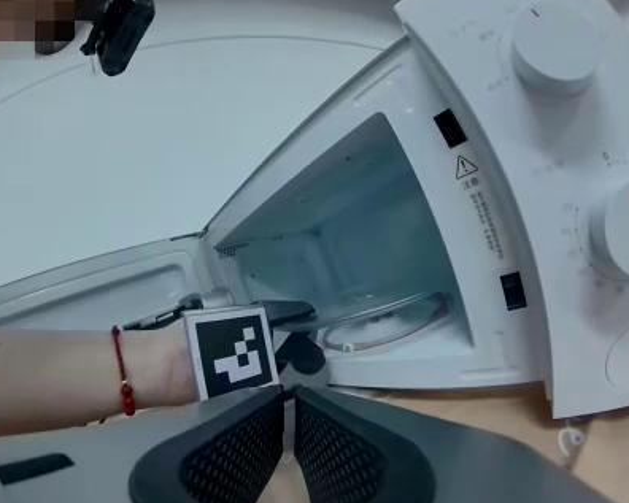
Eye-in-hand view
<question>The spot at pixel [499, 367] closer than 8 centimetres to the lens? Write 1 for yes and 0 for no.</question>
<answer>0</answer>
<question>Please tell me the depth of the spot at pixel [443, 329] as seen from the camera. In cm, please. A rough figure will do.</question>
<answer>20 centimetres, roughly.</answer>
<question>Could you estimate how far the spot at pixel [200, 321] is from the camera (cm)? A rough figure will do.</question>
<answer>About 11 centimetres.</answer>
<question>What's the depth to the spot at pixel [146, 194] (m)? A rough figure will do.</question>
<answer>Depth: 0.68 metres.</answer>
